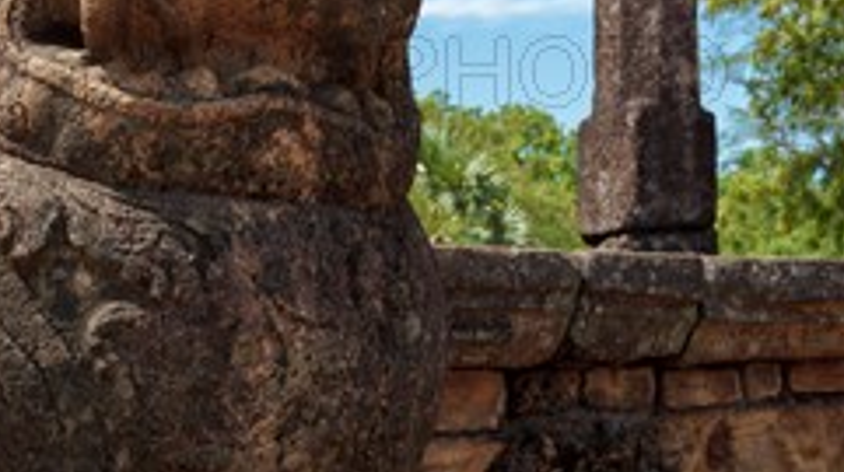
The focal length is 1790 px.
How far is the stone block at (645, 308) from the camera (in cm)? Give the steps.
Edge pixels: (576, 306), (701, 306)
Physical span ~ 28.7 cm
Span in pixels = 701 - 576 = 125 px
Distance = focal length * physical span / span in pixels = 1790 * 28.7 / 125 = 411.0 cm
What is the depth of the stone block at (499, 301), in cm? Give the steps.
Edge pixels: (443, 281), (582, 281)
Physical span ~ 30.7 cm
Span in pixels = 582 - 443 = 139 px
Distance = focal length * physical span / span in pixels = 1790 * 30.7 / 139 = 395.3 cm
